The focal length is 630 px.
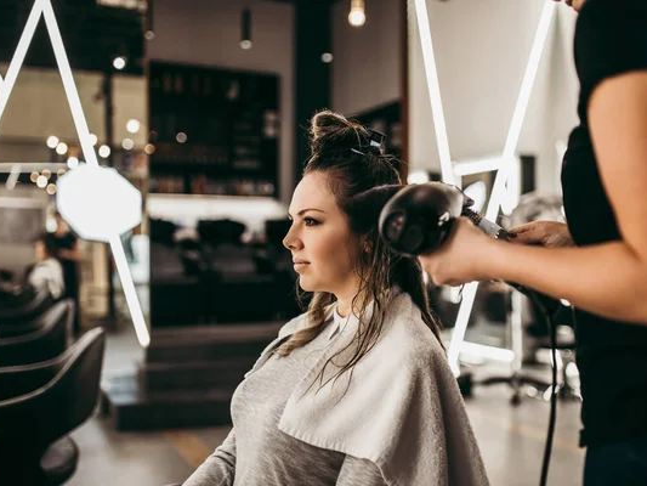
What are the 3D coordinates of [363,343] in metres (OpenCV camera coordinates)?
(0.08, 0.21, 1.30)

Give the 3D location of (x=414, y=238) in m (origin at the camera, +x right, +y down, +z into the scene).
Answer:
(0.11, 0.00, 0.73)

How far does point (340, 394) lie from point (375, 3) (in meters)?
6.84

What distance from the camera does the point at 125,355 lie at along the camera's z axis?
6.81 meters

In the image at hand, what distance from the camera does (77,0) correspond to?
22.6 feet

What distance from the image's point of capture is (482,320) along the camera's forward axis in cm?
658

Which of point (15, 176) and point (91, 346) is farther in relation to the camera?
point (15, 176)

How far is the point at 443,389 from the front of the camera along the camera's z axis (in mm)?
1176

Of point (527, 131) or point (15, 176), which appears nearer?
point (527, 131)

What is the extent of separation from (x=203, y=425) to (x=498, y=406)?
2.25m

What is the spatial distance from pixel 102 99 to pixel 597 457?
9.73 metres

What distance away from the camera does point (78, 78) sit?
32.0ft

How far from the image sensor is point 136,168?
11076 mm

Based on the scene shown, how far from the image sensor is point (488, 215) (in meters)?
1.98

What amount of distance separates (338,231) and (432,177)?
199 inches

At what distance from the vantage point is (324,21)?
8.00 meters

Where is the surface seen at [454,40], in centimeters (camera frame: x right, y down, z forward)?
(64, -99, 307)

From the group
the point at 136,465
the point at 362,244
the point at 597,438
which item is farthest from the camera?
the point at 136,465

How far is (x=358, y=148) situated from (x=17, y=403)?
159cm

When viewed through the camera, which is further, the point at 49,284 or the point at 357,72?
the point at 357,72

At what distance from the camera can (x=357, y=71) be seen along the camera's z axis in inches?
300

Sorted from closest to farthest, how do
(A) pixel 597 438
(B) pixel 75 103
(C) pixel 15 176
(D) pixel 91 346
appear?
1. (A) pixel 597 438
2. (B) pixel 75 103
3. (D) pixel 91 346
4. (C) pixel 15 176

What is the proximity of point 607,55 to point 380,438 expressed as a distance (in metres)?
0.73
